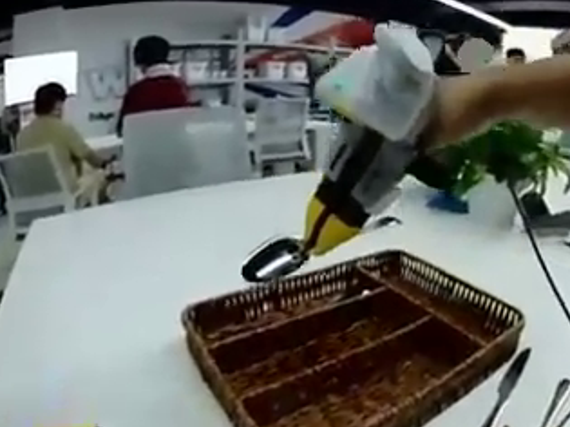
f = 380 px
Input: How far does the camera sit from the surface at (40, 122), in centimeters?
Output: 181.4 centimeters
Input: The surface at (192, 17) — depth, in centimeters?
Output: 470.9 centimeters
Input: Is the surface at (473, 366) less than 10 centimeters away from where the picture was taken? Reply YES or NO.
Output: NO
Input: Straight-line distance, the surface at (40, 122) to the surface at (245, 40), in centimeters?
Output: 368.8 centimeters
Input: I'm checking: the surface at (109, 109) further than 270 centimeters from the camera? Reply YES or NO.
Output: YES
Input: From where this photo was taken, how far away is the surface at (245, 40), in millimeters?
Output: 4901 millimeters
